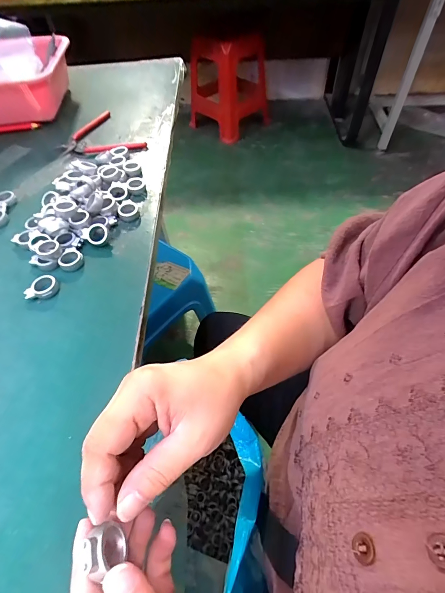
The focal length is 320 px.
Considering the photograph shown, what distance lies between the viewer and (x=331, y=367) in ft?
0.790

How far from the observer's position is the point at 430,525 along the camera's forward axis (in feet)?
0.504

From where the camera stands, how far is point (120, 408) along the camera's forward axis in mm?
178

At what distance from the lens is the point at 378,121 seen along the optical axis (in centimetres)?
194.6

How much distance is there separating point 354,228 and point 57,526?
0.355 meters

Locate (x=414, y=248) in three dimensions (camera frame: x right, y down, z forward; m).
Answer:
(0.130, -0.032, 0.218)

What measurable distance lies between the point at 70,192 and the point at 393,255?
383 millimetres

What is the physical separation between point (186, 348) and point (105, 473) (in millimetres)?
972

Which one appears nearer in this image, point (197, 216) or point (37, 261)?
point (37, 261)

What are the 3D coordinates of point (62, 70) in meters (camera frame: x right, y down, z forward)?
(-0.295, -0.418, 0.592)

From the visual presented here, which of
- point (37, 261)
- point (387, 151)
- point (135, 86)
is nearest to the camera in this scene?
point (37, 261)

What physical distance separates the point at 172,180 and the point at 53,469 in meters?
1.529

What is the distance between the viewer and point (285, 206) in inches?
62.11

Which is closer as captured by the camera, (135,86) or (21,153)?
(21,153)

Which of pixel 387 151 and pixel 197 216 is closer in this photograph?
pixel 197 216

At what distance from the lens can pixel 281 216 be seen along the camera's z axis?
1523mm

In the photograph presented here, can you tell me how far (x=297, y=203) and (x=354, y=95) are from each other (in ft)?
3.844

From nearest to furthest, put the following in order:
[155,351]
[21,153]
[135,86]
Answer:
1. [21,153]
2. [135,86]
3. [155,351]

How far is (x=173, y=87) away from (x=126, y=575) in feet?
2.366

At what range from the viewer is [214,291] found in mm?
1250

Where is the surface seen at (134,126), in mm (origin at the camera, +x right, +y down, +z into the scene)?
(-151, -294, 554)

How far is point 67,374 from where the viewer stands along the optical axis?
291 millimetres

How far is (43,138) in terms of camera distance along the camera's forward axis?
0.543 metres
